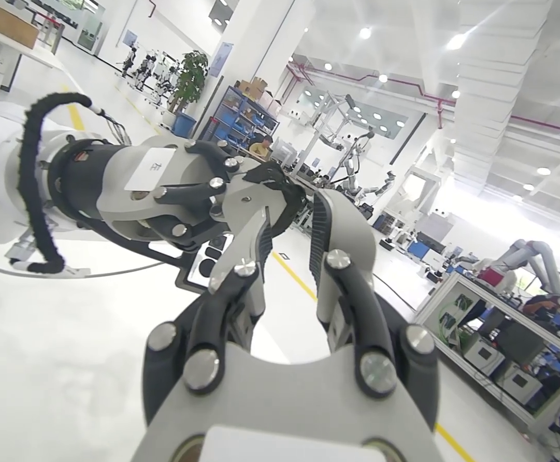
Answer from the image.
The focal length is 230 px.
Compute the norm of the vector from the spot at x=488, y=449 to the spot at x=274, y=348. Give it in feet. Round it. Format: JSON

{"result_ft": 8}

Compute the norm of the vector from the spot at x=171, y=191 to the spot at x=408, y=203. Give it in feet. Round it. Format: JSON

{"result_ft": 23}

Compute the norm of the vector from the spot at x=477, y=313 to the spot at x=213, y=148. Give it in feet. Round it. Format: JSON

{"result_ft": 11}

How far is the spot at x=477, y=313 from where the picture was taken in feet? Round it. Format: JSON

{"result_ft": 8}

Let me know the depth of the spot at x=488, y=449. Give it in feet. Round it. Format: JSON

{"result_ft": 6}

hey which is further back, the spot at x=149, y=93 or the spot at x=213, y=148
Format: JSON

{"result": "spot at x=149, y=93"}

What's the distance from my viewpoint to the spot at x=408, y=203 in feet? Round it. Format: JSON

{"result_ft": 20}

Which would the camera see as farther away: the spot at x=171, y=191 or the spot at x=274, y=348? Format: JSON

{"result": "spot at x=274, y=348"}

